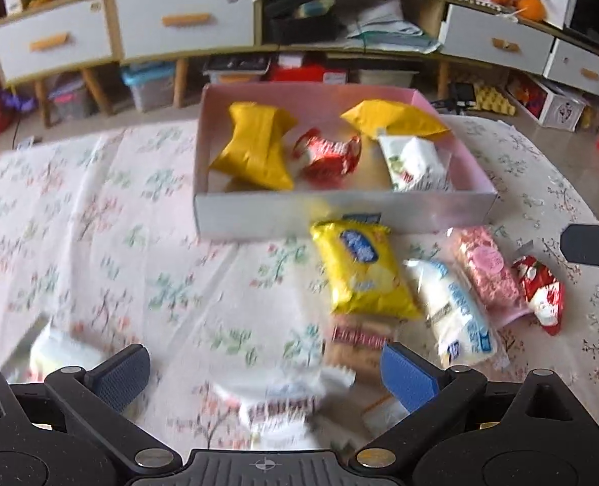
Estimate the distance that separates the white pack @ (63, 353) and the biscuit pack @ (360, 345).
around 18.5 cm
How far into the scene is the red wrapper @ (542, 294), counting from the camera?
around 24.2 cm
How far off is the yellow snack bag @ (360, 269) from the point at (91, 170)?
around 28.8 cm
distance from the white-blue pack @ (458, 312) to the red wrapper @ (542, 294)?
around 8.2 cm
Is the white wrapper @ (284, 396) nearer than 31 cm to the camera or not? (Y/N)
Y
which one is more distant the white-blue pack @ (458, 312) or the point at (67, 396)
the white-blue pack @ (458, 312)
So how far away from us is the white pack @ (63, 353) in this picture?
around 19.9 cm
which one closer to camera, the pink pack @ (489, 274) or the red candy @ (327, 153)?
the pink pack
